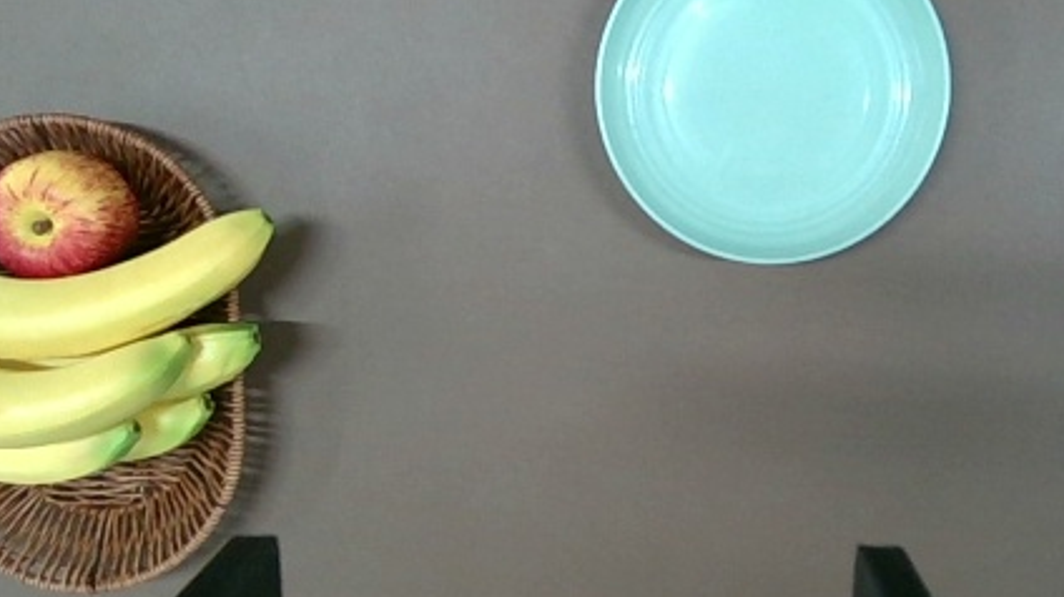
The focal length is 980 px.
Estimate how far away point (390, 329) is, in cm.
58.3
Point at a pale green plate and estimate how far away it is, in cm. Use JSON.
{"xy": [771, 84], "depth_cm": 56.4}
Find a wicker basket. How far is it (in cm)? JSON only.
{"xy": [71, 523], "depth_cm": 58.2}
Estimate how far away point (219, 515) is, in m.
0.563
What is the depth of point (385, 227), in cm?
57.8
